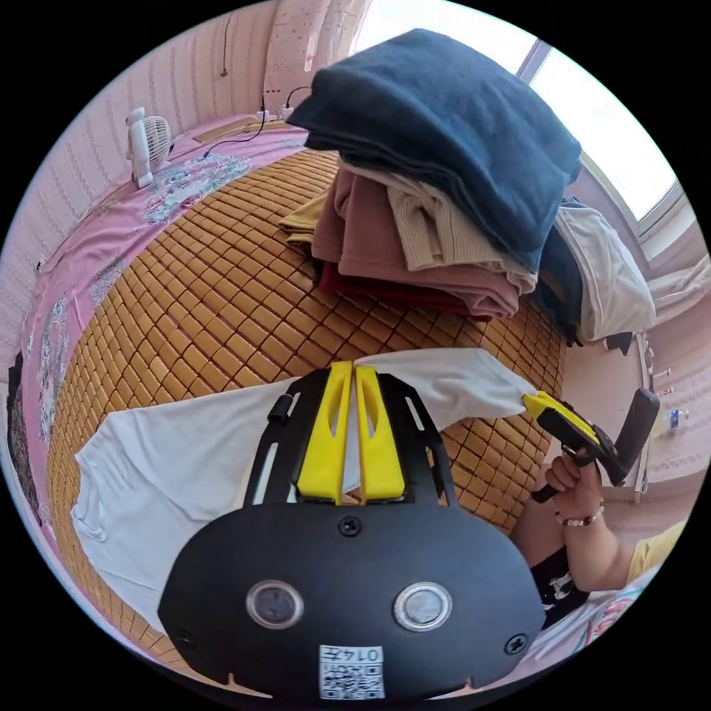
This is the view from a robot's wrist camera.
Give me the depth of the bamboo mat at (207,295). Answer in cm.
26.6 centimeters.
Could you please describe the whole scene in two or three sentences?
A black gripper with yellow jaws is held over a white long-sleeved garment spread on a brown tiled mat, while a person at the right holds a similar gripper near one sleeve. Behind the garment is a tall stack of folded clothes in blue, beige, pink and dark red, with more folded clothes beside it. The room has pink patterned walls, a bright window, and a small white fan standing on a pink floral cloth.
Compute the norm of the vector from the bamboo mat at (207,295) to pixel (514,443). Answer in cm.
56.5 centimeters.
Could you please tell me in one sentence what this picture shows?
It shows a wide, round fisheye view of a white long-sleeved garment being handled with grippers next to piles of folded clothing in a pink-walled room.
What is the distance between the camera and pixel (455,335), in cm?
31.3 centimeters.
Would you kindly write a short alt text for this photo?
Two black and yellow grippers over a white garment on a brown mat, with folded clothes stacked nearby.
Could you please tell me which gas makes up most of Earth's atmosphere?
Nitrogen makes up most of Earth's atmosphere, at about 78 percent.
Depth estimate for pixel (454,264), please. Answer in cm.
18.5 centimeters.
